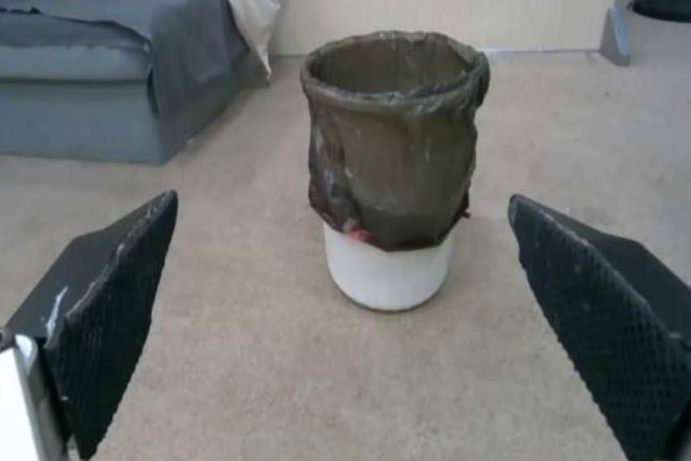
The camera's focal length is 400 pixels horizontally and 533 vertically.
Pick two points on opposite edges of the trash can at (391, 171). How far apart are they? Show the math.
Actual size ≈ 20.6 cm
Opposite edges: (310, 171), (473, 171)
Apparent size = 473 − 310 = 163 px
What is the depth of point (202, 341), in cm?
54.1
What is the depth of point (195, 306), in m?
0.594
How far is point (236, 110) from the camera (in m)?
1.166
